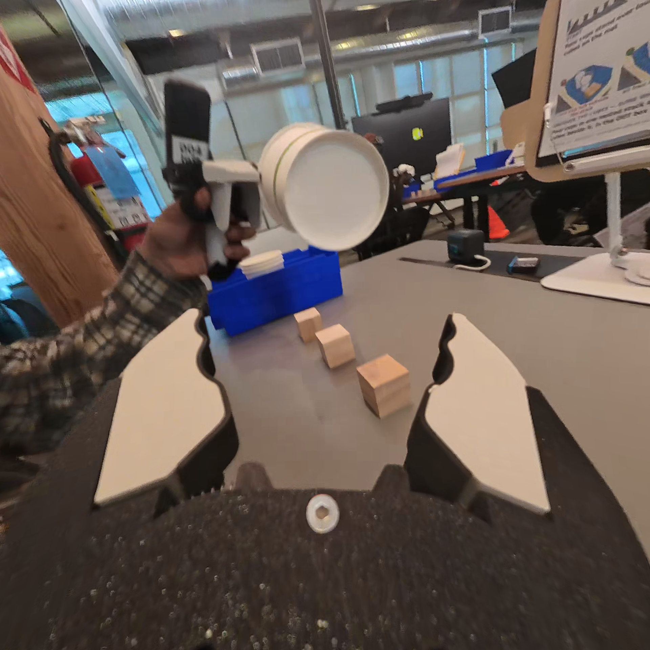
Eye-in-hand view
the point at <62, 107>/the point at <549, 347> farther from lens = the point at <62, 107>
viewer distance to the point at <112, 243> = 0.669 m
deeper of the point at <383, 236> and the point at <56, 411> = the point at <383, 236>
